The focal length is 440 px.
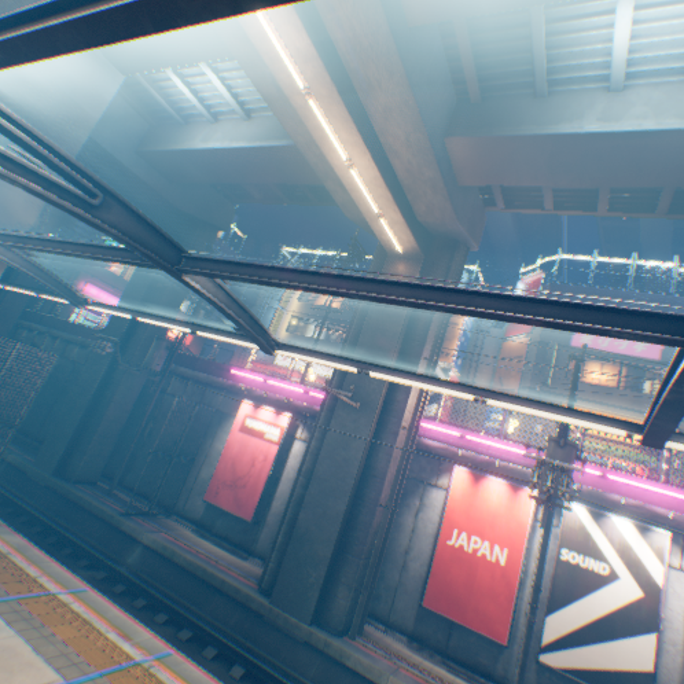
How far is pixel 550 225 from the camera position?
4289 centimetres

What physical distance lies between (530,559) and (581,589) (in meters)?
1.61

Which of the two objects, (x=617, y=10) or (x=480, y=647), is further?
(x=480, y=647)

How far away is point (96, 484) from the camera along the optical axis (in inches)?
841

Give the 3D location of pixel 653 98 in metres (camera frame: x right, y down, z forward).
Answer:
(7.46, -5.85, 9.82)

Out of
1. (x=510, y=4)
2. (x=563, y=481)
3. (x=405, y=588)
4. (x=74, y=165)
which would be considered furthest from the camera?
(x=405, y=588)

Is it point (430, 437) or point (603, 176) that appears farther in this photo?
point (430, 437)

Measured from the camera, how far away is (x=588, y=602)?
40.4 feet

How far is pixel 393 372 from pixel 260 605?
33.1 ft

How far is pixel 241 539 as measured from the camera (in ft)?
60.4

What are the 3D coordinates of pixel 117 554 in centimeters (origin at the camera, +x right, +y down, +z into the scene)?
(-803, 759, 1677)

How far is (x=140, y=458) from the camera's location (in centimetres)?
2225

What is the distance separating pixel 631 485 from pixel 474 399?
9.71m

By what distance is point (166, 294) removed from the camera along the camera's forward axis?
22595 mm

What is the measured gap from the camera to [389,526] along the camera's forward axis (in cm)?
1466

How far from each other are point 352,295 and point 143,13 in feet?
12.0

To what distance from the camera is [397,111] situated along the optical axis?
10.7m

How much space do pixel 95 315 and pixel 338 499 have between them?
109 ft

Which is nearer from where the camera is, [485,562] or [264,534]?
[485,562]

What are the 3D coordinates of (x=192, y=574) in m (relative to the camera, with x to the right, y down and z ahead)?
(-4.99, 7.84, 15.66)

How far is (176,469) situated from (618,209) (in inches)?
833

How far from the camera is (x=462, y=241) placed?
16.4 m

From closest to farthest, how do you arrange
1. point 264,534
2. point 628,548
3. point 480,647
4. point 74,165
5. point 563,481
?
point 74,165 < point 563,481 < point 628,548 < point 480,647 < point 264,534
